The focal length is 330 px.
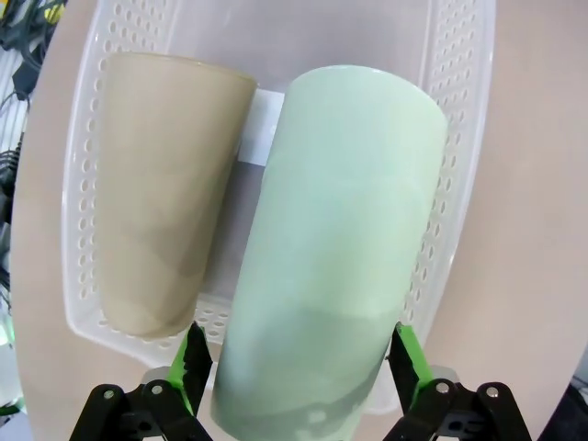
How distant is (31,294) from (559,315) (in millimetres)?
508

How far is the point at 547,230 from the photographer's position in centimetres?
21.8

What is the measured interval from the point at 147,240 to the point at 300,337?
3.72 inches

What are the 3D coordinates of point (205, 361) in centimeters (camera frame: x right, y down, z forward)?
(-3.8, 5.4, 12.9)

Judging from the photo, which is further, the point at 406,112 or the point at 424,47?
the point at 424,47

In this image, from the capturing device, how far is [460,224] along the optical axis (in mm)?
147

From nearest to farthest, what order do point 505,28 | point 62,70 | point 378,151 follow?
point 378,151 < point 505,28 < point 62,70

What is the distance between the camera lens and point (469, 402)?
0.296 ft

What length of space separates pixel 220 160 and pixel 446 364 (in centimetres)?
22.7

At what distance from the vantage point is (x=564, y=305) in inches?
8.80

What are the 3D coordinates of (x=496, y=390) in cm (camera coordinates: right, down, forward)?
(6.7, 5.2, 8.8)

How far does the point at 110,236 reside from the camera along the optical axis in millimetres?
157

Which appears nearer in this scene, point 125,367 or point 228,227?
point 228,227

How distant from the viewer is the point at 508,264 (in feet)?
0.735

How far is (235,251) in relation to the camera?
9.33 inches

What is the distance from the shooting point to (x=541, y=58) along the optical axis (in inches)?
7.88

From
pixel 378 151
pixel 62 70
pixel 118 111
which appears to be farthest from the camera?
pixel 62 70

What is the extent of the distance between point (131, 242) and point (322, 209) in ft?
0.341

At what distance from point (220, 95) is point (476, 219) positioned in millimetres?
194

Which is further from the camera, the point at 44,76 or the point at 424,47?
the point at 44,76

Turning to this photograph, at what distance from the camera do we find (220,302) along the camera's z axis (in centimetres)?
24.4

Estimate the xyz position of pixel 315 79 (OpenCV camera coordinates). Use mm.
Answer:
(8, -58, 116)

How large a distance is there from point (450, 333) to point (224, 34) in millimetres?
290
